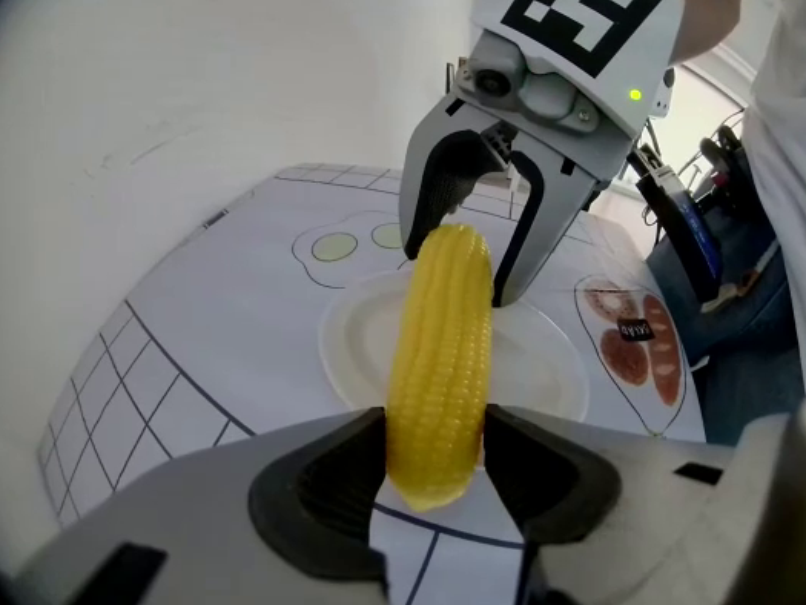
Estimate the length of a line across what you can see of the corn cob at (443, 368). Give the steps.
Real size ≈ 4.5 cm
Edges: (391, 362), (490, 374)
Size in pixels = √((490 - 391)² + (374 - 362)²) = 100 px
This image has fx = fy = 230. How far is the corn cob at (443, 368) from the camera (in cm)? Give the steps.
Distance from the camera = focal length · real size / size in pixels = 230 · 4.5 / 100 = 10.3 cm
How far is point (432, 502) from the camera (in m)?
0.075
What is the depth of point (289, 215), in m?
0.254
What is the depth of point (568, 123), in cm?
8.5
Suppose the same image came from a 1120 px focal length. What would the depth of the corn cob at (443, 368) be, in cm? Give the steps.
Distance from the camera = focal length · real size / size in pixels = 1120 · 4.5 / 100 = 50.4 cm
